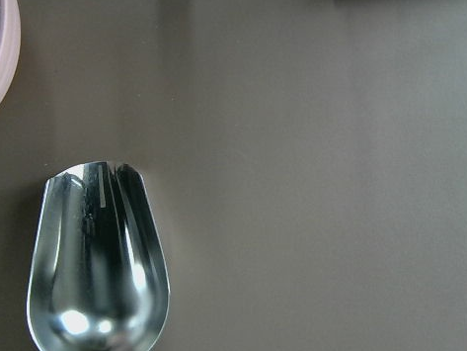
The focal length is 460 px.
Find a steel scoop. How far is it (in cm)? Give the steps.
Pixel: (99, 292)
Edges: (32, 268), (168, 286)
Apparent span = √((168 - 32)² + (286 - 268)²) = 137 px
True span ≈ 9.5 cm
Depth = focal length · true span / apparent span = 460 · 9.5 / 137 = 31.9 cm
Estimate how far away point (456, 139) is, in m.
0.366
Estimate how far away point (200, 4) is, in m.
0.359
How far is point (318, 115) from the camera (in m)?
0.361
